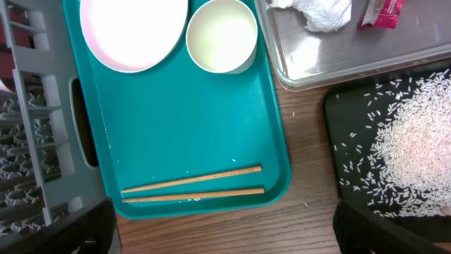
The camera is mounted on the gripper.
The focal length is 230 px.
- how much to nudge the hand left or right for the white cup near <223, 29>
- 0.2 centimeters left.
- how much to nudge the hand left or right for the tissue near <326, 13>
- 11.2 centimeters right.
- how much to nudge the hand left or right for the pink plate near <132, 28>
- 14.5 centimeters left.
- how much to nudge the hand left or right for the red wrapper near <381, 16>
- 15.8 centimeters right.
- How much approach distance remains between the fingertips and the white cup near <223, 29>?
- 18.9 centimeters.
- In gripper-forward terms, how far away is the tissue near <326, 13> from the tips?
- 20.7 centimeters.
- What's the depth of the red wrapper near <381, 16> in this frame?
- 22.9 centimeters.
